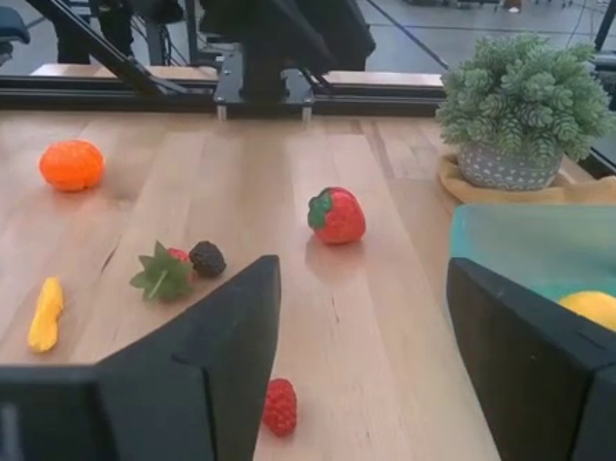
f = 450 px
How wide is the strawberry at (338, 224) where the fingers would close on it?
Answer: 4.4 cm
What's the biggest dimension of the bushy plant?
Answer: 14.7 cm
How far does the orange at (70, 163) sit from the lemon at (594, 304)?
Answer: 41.9 cm
